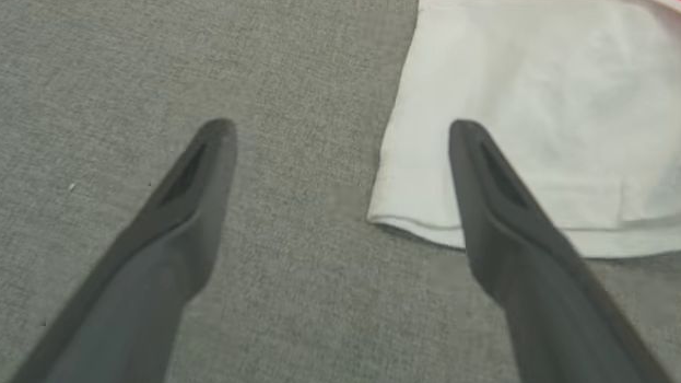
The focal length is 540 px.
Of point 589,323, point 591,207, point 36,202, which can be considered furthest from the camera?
point 591,207

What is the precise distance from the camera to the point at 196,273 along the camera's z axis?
8.5cm

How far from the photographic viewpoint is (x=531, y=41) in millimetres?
199

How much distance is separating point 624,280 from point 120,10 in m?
0.202

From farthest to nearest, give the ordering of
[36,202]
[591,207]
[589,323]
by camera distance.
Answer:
[591,207]
[36,202]
[589,323]

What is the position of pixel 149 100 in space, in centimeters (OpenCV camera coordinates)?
(-6.6, -3.1, 18.0)

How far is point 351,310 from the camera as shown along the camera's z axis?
159 mm

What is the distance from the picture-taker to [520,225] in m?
0.080

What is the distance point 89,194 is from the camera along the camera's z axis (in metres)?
0.162

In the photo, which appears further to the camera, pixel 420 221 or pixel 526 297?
pixel 420 221

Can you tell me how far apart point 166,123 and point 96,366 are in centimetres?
12.3

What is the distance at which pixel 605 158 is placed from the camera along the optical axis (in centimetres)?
18.5

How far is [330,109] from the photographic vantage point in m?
0.189

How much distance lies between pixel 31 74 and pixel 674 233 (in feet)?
0.726

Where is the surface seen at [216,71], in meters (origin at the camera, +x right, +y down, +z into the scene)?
(-0.045, -0.044, 0.190)

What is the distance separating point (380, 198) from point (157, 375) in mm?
106

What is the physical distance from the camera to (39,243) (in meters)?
0.155

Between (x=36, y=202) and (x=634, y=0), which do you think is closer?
(x=36, y=202)

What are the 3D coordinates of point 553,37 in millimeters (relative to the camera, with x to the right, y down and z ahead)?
(80, -57, 195)

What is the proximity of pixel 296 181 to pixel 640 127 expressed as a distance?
0.392ft

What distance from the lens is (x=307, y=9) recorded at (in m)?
0.214

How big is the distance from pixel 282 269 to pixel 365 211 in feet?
0.105

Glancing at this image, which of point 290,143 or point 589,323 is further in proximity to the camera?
point 290,143
